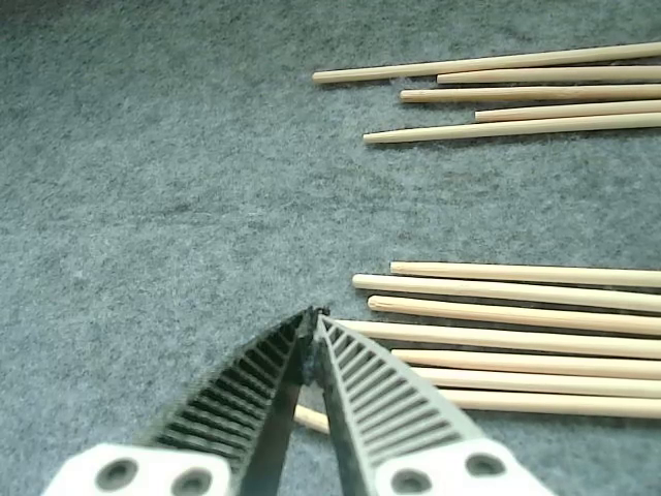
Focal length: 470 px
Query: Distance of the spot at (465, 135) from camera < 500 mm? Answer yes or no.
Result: Yes.
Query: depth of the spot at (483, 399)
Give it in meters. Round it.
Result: 0.15 m.
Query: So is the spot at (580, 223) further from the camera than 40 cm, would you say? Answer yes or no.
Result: No.
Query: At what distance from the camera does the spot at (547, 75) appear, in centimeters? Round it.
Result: 21 cm.
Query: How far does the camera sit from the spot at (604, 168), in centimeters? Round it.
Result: 18 cm.
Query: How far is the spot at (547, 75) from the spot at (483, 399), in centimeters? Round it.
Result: 14 cm.
